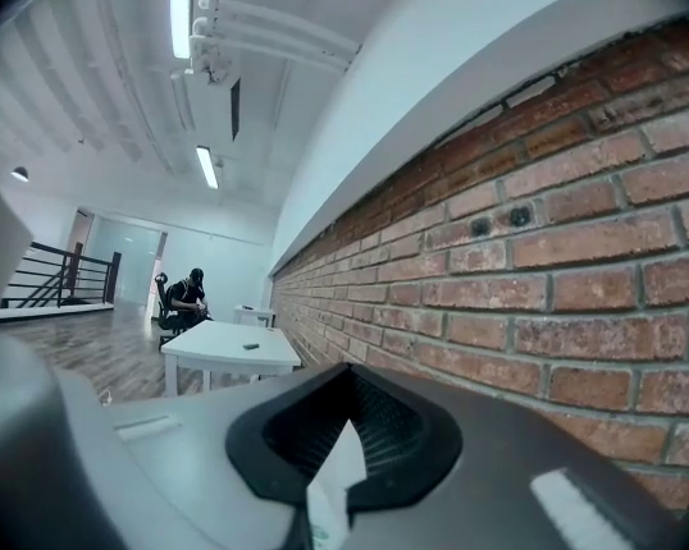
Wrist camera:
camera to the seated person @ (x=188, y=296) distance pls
Somewhere near 240.8cm.

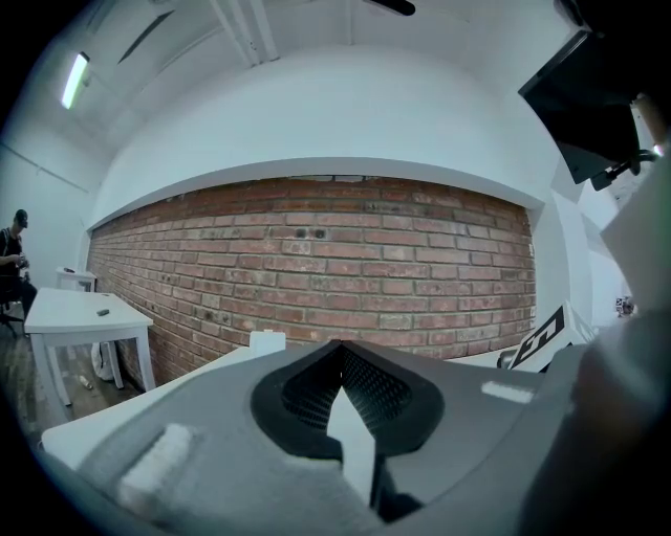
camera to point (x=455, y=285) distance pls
Somewhere near 49.2cm.

